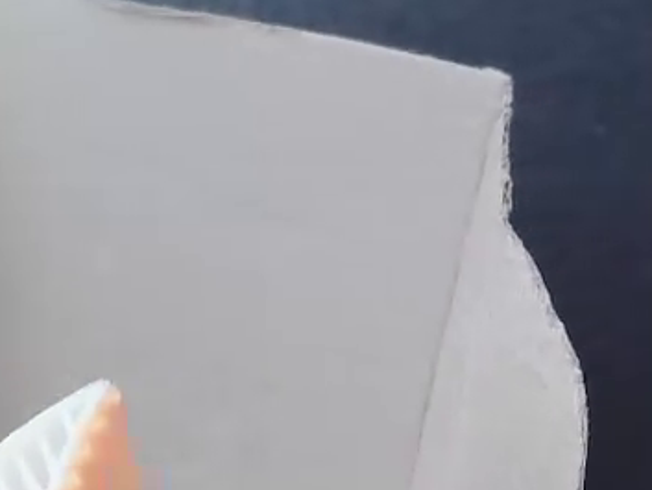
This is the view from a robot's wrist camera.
**What's the z-distance of the spot at 649,442 from the camera? Reply in plain English.**
Looking through the camera, the spot at 649,442 is about 0.287 m away.

**The lid at 187,322 — depth? Reply in plain English.**
The distance from the camera to the lid at 187,322 is 0.215 m.

**Please identify which of the spot at 248,476 and the spot at 632,156 is nearest the camera. Reply in plain English.**
In this photo, of the spot at 248,476 and the spot at 632,156, the one closer to the camera is the spot at 248,476.

**How far into the scene is the spot at 289,178, counting from the camera? Reply in plain English.**
Seen from the camera, the spot at 289,178 lies at a depth of 0.201 m.

**Tell me how far into the scene the spot at 174,32 sits, measured from the camera. Reply in plain English.**
The spot at 174,32 sits 0.210 m from the camera.

**Which is nearer in depth, the spot at 599,350 or the spot at 346,206? Reply in plain English.**
Of the two, the spot at 599,350 and the spot at 346,206, the one nearest the camera is the spot at 346,206.

**Using depth, how far is the lid at 187,322 from the spot at 599,350? Reply in plain English.**
Measured point to point, the lid at 187,322 and the spot at 599,350 are 0.141 m apart.

